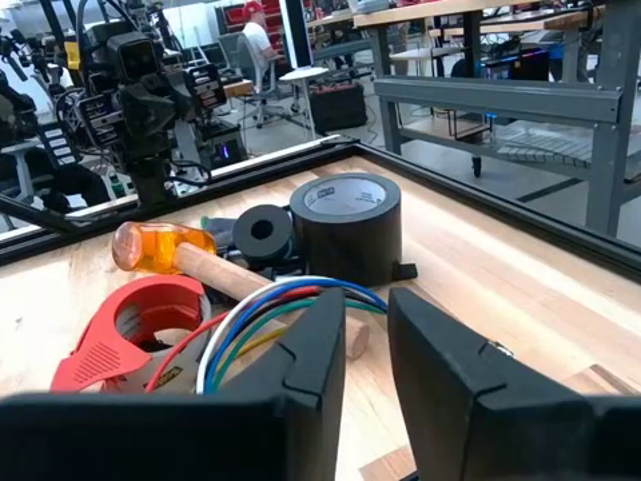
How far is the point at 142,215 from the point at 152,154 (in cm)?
11.0

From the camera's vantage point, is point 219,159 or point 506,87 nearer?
point 506,87

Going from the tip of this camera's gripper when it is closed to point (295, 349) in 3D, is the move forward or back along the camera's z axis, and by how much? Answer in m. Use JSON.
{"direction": "back", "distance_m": 0.038}

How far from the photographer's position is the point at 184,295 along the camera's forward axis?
14.25 inches

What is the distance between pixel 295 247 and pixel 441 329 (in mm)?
382

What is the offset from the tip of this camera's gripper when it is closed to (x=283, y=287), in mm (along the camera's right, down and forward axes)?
(-41, 20, 239)

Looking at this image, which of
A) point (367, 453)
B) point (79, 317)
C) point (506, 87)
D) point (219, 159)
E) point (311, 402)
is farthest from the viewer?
point (219, 159)

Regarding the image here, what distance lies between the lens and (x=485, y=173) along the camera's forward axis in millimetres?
2899

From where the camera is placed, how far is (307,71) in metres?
3.650

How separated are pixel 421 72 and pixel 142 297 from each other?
2096 mm

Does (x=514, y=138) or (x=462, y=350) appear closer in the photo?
(x=462, y=350)

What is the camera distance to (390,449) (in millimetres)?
262

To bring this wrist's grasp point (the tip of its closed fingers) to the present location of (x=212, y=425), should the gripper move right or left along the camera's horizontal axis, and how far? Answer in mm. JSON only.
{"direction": "left", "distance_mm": 19}

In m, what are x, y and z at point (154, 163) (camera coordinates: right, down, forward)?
(-0.268, -0.124, 0.692)

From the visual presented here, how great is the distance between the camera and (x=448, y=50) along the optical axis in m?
2.004

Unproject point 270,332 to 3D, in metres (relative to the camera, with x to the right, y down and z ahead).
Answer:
(-0.041, 0.074, 0.349)

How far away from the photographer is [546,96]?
139.6 centimetres

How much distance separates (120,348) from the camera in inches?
11.59

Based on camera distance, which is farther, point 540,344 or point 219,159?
point 219,159

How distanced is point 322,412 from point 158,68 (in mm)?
592

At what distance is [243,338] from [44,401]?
11.90 inches

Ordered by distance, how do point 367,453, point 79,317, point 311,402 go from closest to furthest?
point 311,402, point 367,453, point 79,317

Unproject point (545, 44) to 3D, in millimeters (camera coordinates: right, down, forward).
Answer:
(1601, -1393, 3029)

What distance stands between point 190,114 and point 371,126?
429.7 centimetres

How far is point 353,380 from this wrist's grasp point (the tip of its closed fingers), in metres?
0.226

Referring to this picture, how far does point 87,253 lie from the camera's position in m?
0.644

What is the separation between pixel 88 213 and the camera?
2.502 feet
